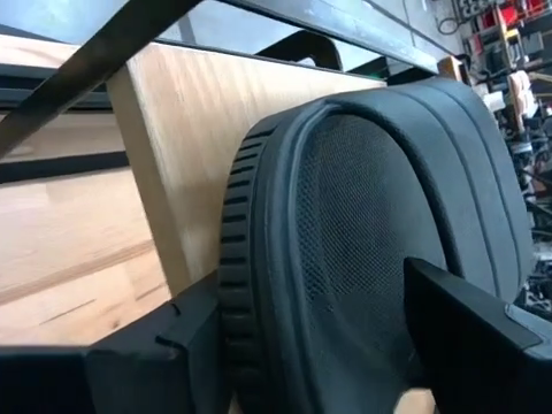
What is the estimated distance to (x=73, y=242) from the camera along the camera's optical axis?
216mm

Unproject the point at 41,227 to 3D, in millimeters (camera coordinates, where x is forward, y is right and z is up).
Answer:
(206, -125, -11)

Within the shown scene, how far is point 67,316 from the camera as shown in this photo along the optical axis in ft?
0.676

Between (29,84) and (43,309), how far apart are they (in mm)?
119

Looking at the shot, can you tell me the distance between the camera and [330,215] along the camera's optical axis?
91mm

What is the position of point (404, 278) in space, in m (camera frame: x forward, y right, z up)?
(0.102, 0.036, -0.020)

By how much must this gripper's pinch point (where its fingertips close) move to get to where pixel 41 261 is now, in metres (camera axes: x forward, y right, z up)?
(0.094, -0.140, -0.009)

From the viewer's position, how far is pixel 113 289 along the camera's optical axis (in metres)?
0.228

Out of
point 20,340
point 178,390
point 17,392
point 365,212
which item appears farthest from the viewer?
point 20,340

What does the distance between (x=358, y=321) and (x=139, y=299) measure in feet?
0.612

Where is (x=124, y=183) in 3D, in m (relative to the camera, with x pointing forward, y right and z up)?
(0.249, -0.098, 0.015)

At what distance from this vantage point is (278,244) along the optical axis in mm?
77

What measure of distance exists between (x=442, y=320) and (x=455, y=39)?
6.091 metres

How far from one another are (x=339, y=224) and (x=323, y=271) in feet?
0.045

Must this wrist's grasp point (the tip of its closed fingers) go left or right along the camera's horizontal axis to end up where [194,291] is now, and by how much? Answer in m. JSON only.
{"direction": "left", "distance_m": 0.034}

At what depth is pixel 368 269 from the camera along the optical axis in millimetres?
95

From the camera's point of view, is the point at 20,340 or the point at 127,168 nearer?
the point at 20,340

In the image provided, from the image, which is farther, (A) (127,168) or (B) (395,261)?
(A) (127,168)

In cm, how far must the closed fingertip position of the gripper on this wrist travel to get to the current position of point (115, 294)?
16.8

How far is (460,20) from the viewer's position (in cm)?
509.4

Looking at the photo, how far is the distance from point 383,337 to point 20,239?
0.624 ft

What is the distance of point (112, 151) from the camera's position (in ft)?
0.808

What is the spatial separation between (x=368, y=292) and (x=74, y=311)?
0.593 feet

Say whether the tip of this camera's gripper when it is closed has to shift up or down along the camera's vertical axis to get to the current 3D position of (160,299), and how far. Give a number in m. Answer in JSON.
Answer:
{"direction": "down", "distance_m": 0.041}

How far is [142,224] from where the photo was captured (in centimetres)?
25.2

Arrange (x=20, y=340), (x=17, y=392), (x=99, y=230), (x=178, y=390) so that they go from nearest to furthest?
(x=17, y=392) < (x=178, y=390) < (x=20, y=340) < (x=99, y=230)

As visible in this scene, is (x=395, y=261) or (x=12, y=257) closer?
(x=395, y=261)
